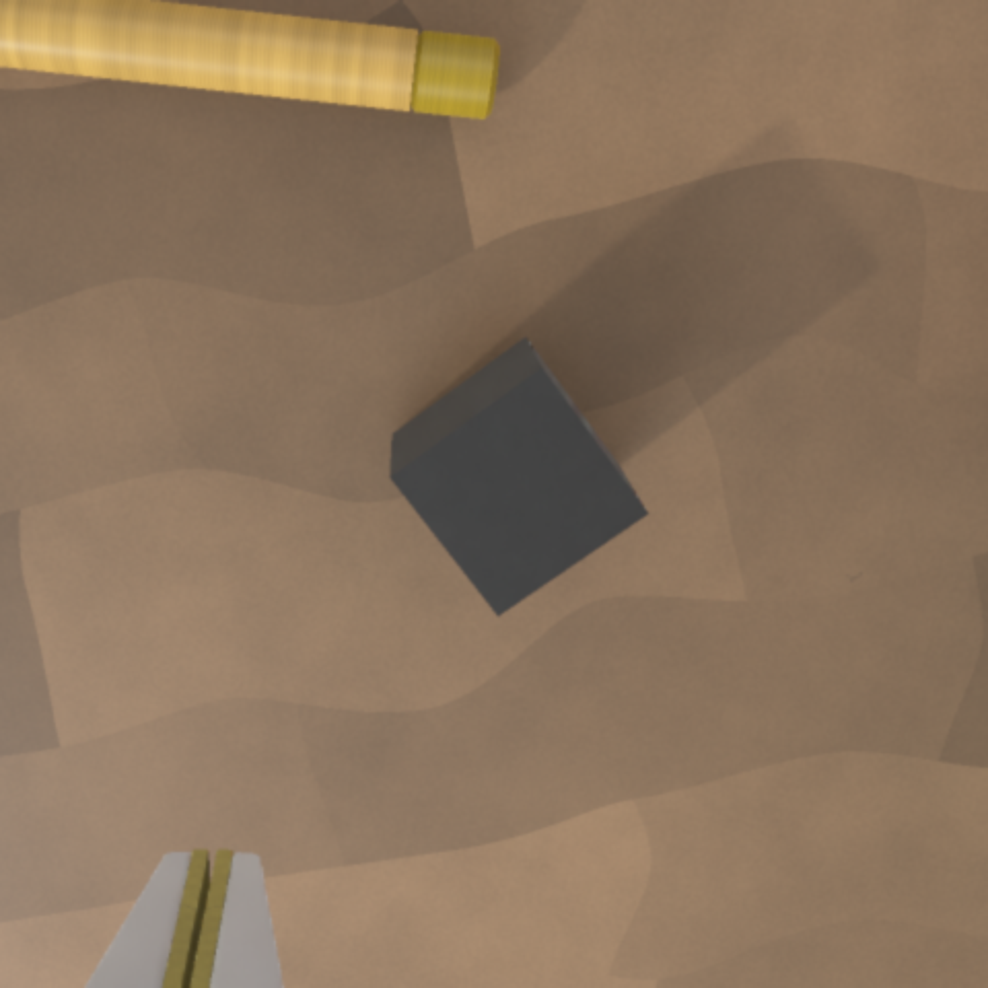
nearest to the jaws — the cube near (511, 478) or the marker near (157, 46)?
the cube
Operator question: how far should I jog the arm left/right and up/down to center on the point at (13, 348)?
5 cm left and 2 cm up
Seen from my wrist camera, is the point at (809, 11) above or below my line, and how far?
8 cm up
